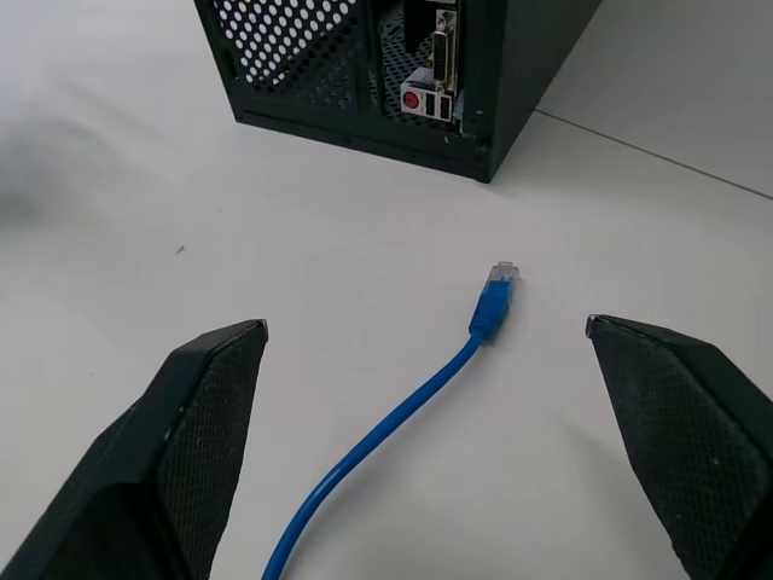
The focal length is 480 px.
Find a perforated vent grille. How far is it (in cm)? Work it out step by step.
Pixel: (199, 465)
Edges: (179, 545), (233, 341)
Size in the image = sqrt((233 - 179)**2 + (545 - 341)**2) = 211 px
Physical size ~ 3.2 cm
Distance from the camera = focal length * physical size / size in the image = 480 * 3.2 / 211 = 7.3 cm
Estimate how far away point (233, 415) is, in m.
0.082
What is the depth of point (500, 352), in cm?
18.4
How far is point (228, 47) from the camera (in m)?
0.284
